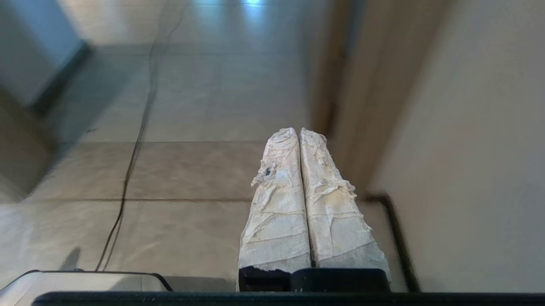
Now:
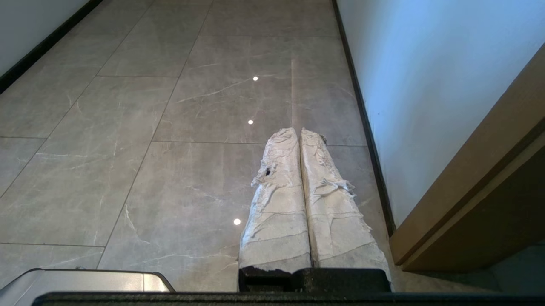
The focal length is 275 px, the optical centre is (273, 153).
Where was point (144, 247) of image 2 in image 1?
[62, 255]
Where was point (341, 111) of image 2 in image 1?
[255, 97]
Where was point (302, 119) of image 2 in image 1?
[218, 109]
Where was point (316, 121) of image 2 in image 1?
[232, 109]
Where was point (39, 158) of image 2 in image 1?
out of view
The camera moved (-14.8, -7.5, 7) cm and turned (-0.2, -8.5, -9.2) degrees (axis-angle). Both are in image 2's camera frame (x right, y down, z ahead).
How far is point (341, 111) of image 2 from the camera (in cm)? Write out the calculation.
In image 1: (255, 97)
Lens distortion: small
With the camera's turn undone = (255, 97) rotated by (0.2, 8.5, 9.2) degrees = (305, 97)
Shift in x = 305 − 341 = -36 px
Pixels from centre = 305 − 273 = 32 px
Depth = (focal length × move right − pixels from centre × move ahead) ÷ shift = (275 × (-14.8) − 32 × 7) ÷ (-36) = (-4070 − 224) ÷ (-36) = -4294 ÷ (-36) = 119.3 cm
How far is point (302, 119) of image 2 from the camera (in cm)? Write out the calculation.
In image 1: (218, 109)
Lens distortion: small
With the camera's turn undone = (218, 109) rotated by (0.2, 8.5, 9.2) degrees = (267, 104)
Shift in x = 267 − 302 = -35 px
Pixels from centre = 267 − 273 = -6 px
Depth = (focal length × move right − pixels from centre × move ahead) ÷ shift = (275 × (-14.8) − (-6) × 7) ÷ (-35) = (-4070 − (-42)) ÷ (-35) = -4028 ÷ (-35) = 115.1 cm
